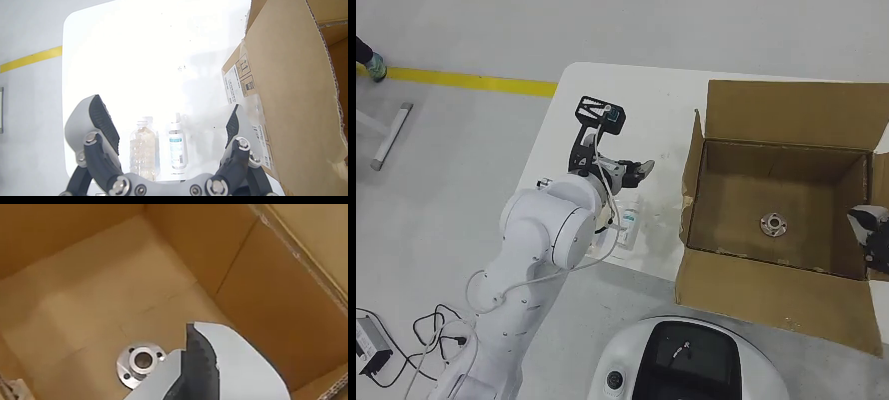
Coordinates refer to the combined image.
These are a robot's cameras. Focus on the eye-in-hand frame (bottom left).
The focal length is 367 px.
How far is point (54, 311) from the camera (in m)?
0.400
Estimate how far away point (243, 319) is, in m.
0.404
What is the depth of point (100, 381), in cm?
38.4
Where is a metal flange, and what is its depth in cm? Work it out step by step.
Position in the image: (137, 361)
Endpoints: (118, 378), (153, 344)
Size in the image = sqrt((153 - 118)^2 + (378 - 344)^2) = 49 px
Actual size: about 5.2 cm
Distance = focal length * actual size / size in the image = 367 * 5.2 / 49 = 38.9 cm
